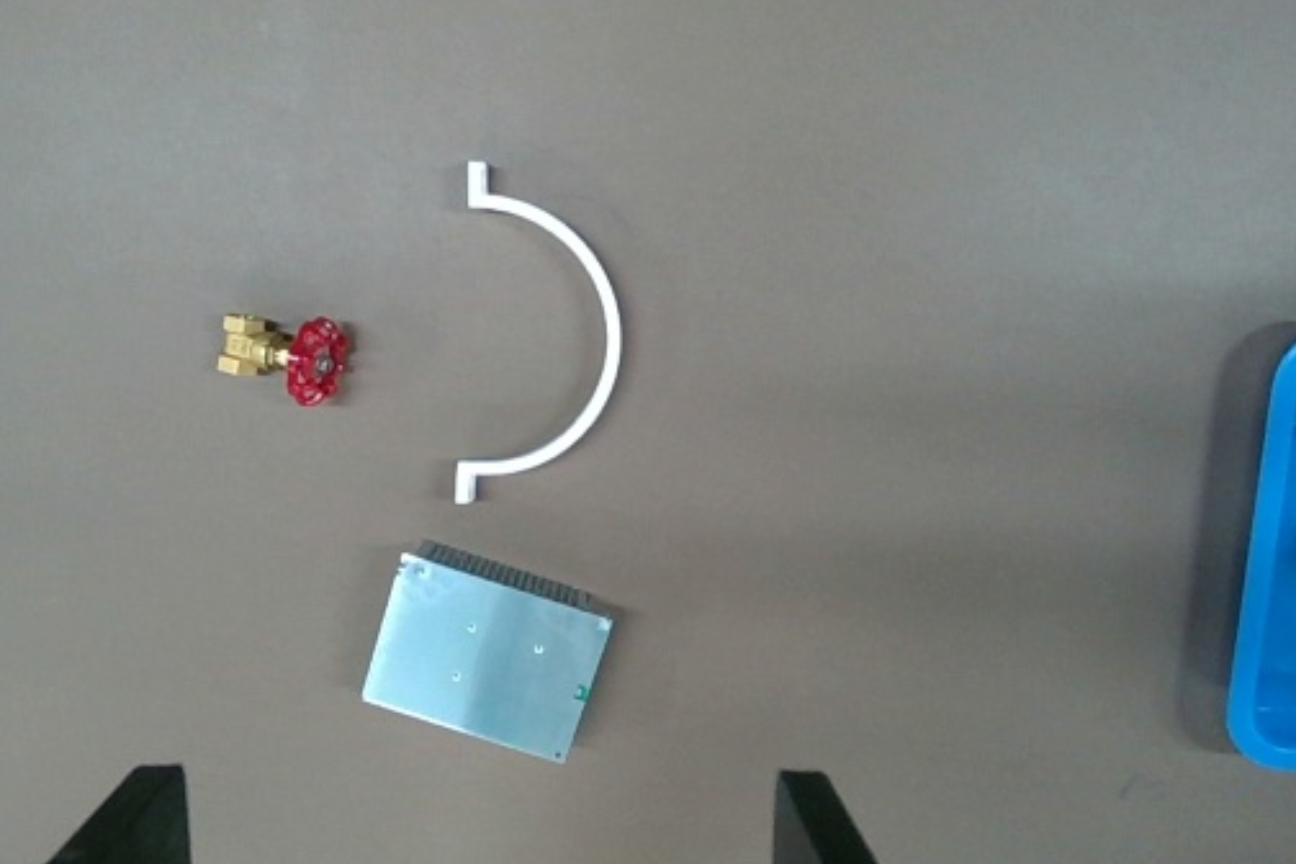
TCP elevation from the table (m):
0.445
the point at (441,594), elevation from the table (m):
0.036
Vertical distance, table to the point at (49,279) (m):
0.000
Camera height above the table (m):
0.595
